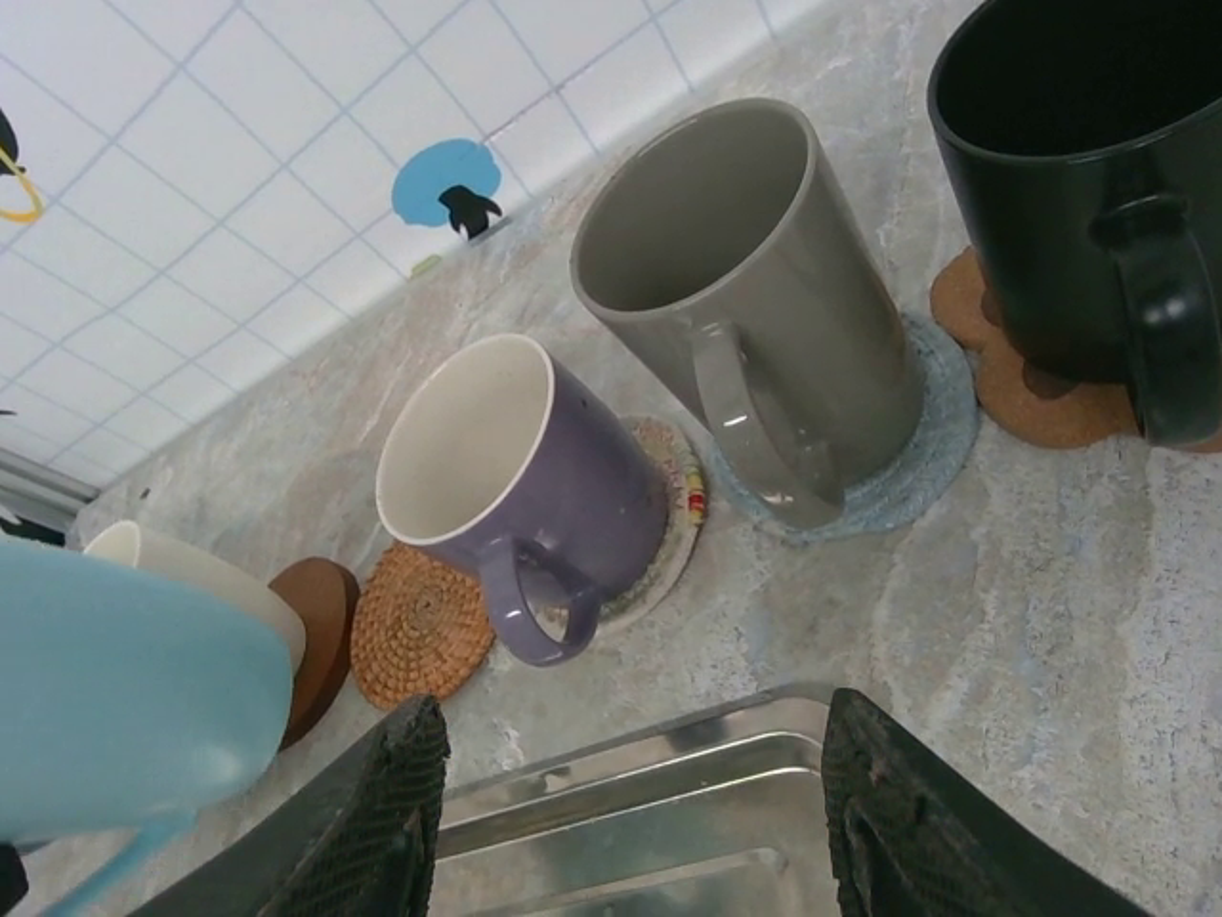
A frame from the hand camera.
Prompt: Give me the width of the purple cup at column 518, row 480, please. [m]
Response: Maybe 0.080m.

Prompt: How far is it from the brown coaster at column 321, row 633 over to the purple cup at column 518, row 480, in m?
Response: About 0.223m apart.

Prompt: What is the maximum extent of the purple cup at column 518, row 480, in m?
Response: Maybe 0.115m.

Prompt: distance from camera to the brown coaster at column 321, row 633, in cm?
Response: About 40.1cm.

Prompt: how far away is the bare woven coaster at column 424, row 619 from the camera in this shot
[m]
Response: About 0.369m from the camera.

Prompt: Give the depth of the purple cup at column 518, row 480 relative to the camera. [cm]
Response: Close to 23.9cm.

